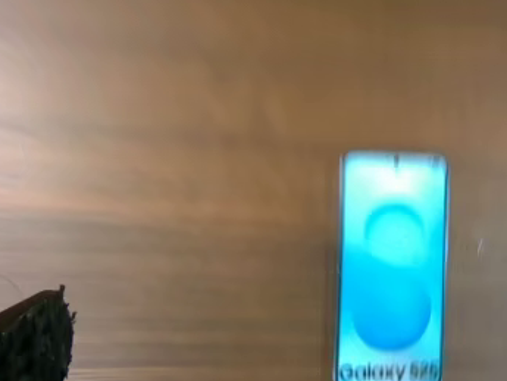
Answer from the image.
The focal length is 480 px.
Would you say the phone located at <394, 181> is left or right of the gripper?
Answer: Should be right.
how far till the fingertips are even with the phone located at <394, 181>
Use mm.
Answer: Around 190 mm forward.
